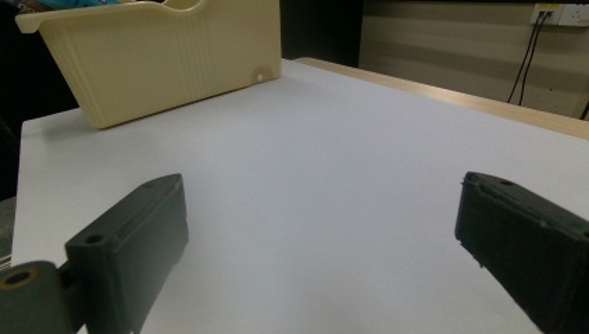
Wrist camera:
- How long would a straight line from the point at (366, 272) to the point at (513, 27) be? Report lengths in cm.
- 145.8 centimeters.
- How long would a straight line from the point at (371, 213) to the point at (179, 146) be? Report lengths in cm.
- 24.6 centimeters.
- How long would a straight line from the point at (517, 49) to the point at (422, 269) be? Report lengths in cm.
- 143.7 centimeters.
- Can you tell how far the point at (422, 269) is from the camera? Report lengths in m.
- 0.200 meters.
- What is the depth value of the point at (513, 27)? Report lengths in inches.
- 47.7 inches.
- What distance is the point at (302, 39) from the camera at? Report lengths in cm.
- 124.7 centimeters.
